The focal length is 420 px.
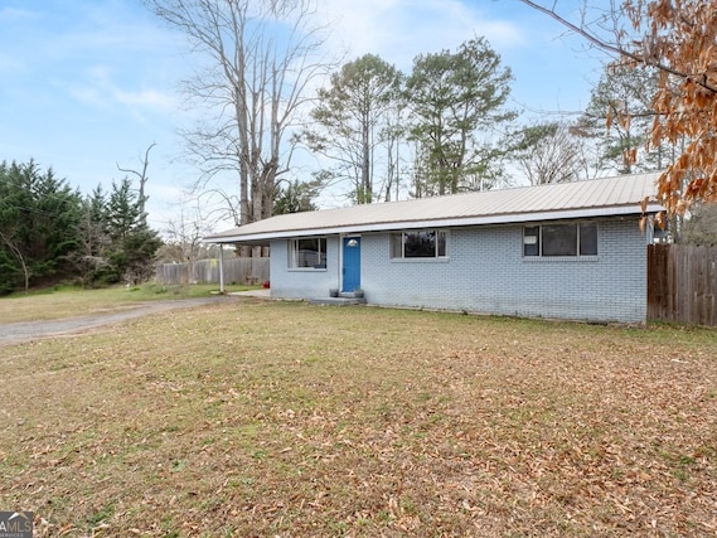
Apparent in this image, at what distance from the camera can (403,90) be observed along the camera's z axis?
2406 centimetres

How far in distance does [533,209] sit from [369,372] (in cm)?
647

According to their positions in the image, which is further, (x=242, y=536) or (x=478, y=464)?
(x=478, y=464)

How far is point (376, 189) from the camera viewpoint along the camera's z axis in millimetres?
28521

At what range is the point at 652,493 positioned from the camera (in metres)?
2.75

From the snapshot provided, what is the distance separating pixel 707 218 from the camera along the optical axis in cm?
1588

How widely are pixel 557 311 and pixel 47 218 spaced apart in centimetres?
3252

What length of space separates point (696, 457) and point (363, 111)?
25934 mm

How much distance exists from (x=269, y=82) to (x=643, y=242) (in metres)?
23.9

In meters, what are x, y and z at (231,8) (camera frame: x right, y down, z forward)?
(-7.49, -15.33, 24.40)

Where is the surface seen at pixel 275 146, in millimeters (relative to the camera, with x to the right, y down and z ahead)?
(-5400, -7928, 26925)

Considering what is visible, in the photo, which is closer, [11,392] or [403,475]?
[403,475]

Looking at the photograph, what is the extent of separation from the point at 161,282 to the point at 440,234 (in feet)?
62.7

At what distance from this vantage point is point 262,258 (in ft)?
79.1

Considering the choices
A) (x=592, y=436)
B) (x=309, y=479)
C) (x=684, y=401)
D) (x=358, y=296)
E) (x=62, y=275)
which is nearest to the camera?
(x=309, y=479)

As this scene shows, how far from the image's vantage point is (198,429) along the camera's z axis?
3.87m

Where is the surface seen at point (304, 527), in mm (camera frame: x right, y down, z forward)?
(-323, 1536, 2473)

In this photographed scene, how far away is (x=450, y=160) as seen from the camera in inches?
911

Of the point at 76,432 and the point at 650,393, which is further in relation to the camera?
the point at 650,393

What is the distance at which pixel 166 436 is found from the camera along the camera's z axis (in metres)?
3.73

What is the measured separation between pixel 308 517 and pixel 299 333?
5860 millimetres

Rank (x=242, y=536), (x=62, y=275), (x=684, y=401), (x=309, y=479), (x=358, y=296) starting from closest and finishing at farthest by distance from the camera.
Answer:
1. (x=242, y=536)
2. (x=309, y=479)
3. (x=684, y=401)
4. (x=358, y=296)
5. (x=62, y=275)

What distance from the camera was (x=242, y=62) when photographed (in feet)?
83.3
